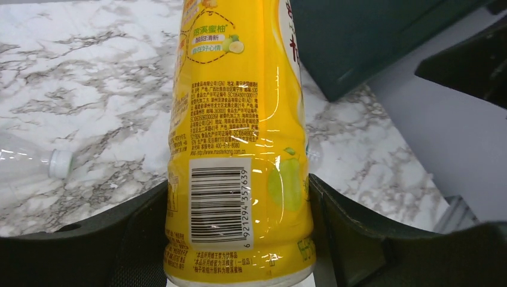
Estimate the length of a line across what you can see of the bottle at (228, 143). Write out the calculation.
Physical span ≈ 5.5 cm
Edges: (168, 143), (305, 143)
Apparent span = 305 - 168 = 137 px
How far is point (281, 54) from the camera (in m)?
0.105
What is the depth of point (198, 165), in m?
0.090
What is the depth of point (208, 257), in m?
0.083
